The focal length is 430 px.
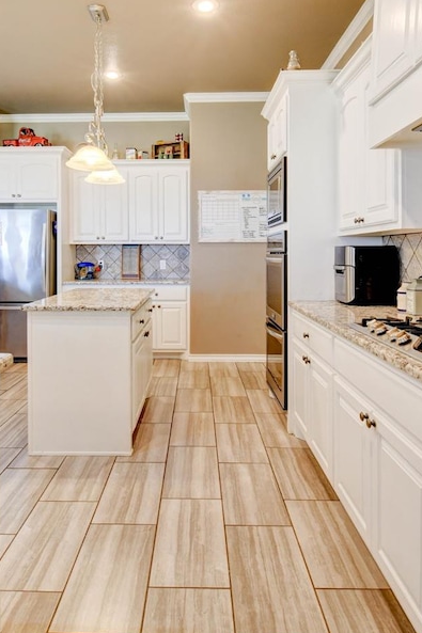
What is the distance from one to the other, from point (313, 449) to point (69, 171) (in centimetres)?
379

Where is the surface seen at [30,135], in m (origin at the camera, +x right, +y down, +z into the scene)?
(-2.03, -2.04, 4.52)

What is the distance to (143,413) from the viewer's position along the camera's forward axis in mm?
3300

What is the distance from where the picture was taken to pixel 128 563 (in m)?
1.78

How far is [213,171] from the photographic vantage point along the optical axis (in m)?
4.41

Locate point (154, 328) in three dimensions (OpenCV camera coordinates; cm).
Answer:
(-61, 10, 464)

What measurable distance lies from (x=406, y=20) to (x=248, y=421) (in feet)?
8.20

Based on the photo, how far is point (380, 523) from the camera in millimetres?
1585

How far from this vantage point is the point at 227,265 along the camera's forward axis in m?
4.57

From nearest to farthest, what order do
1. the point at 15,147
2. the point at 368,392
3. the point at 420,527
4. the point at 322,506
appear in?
the point at 420,527 < the point at 368,392 < the point at 322,506 < the point at 15,147

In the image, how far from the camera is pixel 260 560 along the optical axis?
71.6 inches

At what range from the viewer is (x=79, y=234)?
4.74 metres

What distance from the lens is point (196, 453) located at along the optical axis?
2.69 meters

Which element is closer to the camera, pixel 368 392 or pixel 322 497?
pixel 368 392

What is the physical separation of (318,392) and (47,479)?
1.47 meters

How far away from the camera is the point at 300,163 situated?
2703mm

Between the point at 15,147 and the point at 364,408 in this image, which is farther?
the point at 15,147

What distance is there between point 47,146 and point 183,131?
1.58m

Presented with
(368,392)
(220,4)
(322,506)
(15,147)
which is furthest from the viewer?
(15,147)

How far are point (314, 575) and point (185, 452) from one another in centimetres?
109

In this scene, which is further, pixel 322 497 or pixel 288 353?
pixel 288 353

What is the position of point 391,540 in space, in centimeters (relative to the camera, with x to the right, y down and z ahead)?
(55, 67, 150)

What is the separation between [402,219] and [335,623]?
156 cm
